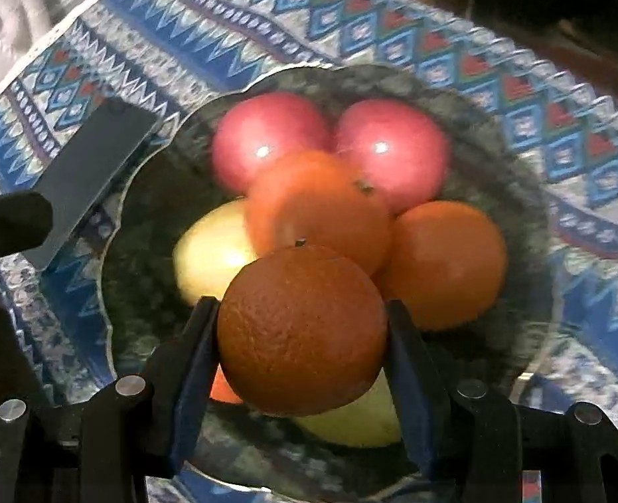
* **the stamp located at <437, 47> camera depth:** not visible
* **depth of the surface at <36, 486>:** 2.2 inches
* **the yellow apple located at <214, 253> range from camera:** 7.7 inches
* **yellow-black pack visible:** no
